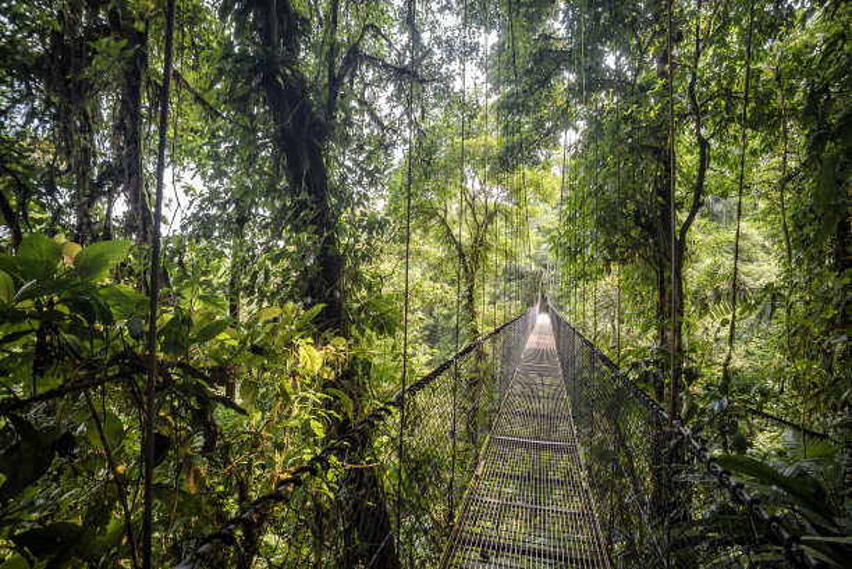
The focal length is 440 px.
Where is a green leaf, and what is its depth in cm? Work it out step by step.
Location: (783, 483)
Opposite edges: (719, 455), (833, 512)
Size in pixels = sqrt((833 - 719)^2 + (512 - 455)^2) = 127 px
Physical size: about 65.0 cm
Distance from the camera = focal length * physical size / size in pixels = 440 * 65.0 / 127 = 225.2 cm
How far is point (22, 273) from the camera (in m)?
1.62
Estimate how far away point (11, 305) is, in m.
1.57
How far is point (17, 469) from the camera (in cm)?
147.9
